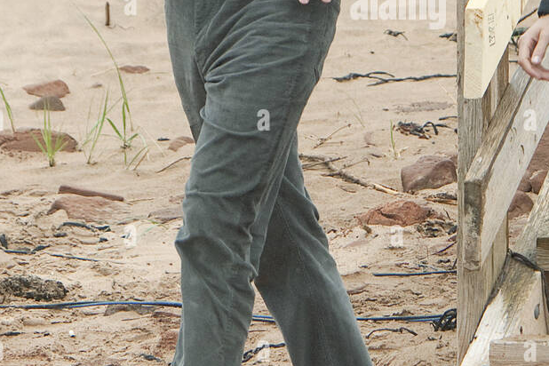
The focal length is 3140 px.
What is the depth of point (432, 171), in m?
13.156
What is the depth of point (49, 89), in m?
16.578
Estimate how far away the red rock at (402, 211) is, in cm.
1225.0
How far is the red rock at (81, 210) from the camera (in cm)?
1286.7
